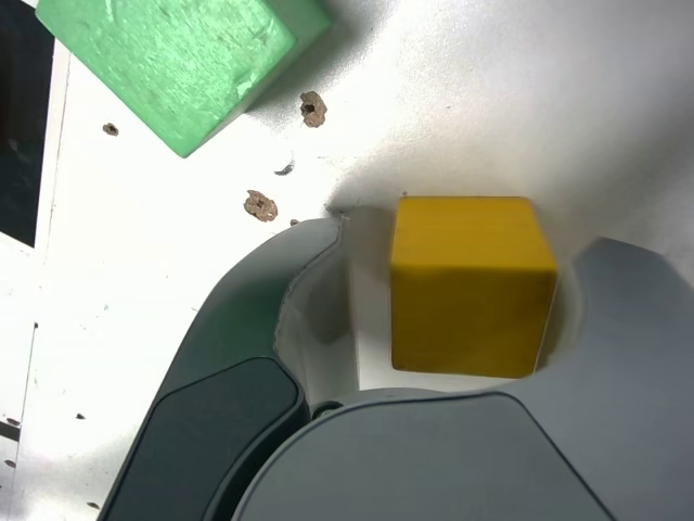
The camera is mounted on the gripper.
[request] If the green cube seen at <187, 62> and the yellow cube seen at <473, 268> were packed into a tray keeping their left-to-right order from the photo, which end would the green cube seen at <187, 62> go in, right or left?
(A) left
(B) right
[reply] (A)
[request] Tearing strips off a print of this image starting at its bottom, which of the green cube seen at <187, 62> or the yellow cube seen at <473, 268> is torn away first?
(A) the yellow cube
(B) the green cube
[reply] (A)
